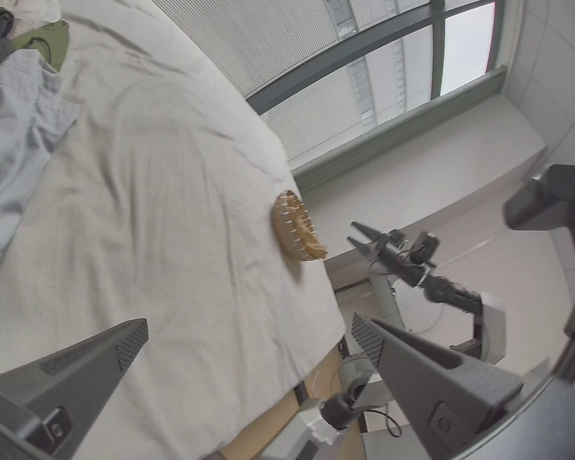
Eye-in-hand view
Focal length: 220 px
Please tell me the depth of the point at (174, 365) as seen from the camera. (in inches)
9.3
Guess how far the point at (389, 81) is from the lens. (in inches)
59.2
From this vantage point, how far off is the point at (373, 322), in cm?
8.8
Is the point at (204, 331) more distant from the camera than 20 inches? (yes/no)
no
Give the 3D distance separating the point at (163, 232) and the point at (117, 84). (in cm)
30.7
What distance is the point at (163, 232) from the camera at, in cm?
30.3
